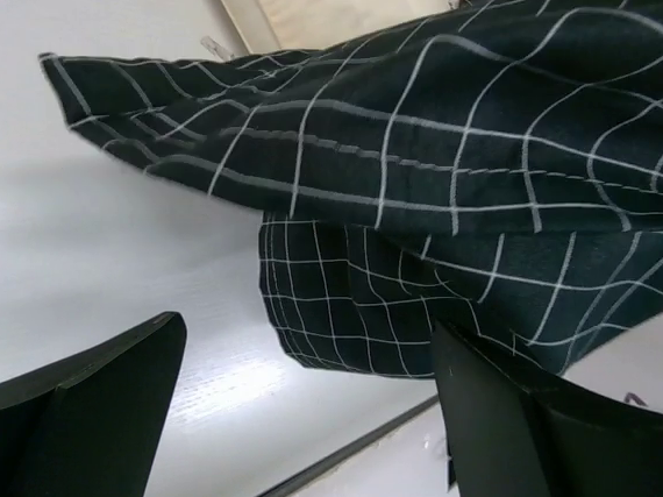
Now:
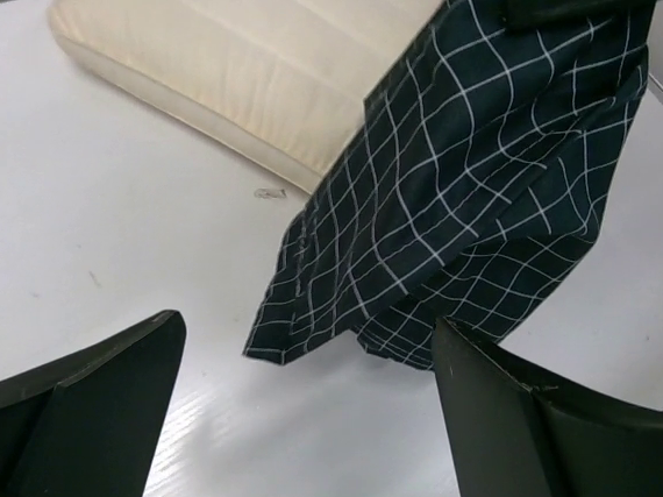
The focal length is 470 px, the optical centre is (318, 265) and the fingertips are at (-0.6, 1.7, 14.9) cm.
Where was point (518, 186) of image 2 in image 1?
[564, 219]
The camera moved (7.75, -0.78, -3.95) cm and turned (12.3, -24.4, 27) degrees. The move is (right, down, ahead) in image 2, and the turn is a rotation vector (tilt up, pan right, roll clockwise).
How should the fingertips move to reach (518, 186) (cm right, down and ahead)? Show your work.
In image 1: (564, 219)
Lens distortion: small
With the camera's turn undone = (564, 219) rotated by (-12.3, 24.4, -27) degrees = (844, 116)
Shift in x = 844 - 518 = 326 px
Pixels from centre = 844 - 318 = 526 px
Depth = (focal length · move right - pixels from centre · move ahead) / shift = (470 · 7.75 - 526 · (-3.95)) / 326 = (3642.5 - (-2077.7)) / 326 = 5720.2 / 326 = 17.5 cm
Right of the camera = (x - centre x) · depth / focal length = (518 - 318) · 17.5 / 470 = 7.4 cm
Down from the camera = (y - centre y) · depth / focal length = (186 - 265) · 17.5 / 470 = -2.9 cm
Offset = (right, down, depth) - fingertips = (7.4, -2.9, 17.5) - (-0.6, 1.7, 14.9) = (8.0, -4.6, 2.6) cm
If I closed now, would that point be between the fingertips? no
